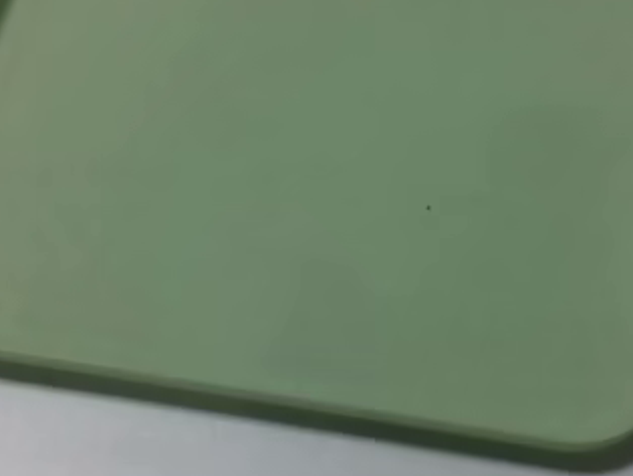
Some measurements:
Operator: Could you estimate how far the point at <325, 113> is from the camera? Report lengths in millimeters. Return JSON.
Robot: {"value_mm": 453}
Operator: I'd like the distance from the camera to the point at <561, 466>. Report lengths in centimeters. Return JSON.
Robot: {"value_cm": 37.9}
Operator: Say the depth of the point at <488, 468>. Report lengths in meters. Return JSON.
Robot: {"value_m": 0.378}
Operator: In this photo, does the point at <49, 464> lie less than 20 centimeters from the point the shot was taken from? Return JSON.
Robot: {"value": false}
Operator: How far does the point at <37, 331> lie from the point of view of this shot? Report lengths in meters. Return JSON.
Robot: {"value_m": 0.403}
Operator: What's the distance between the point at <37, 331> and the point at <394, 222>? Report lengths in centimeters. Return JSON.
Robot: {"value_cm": 12.5}
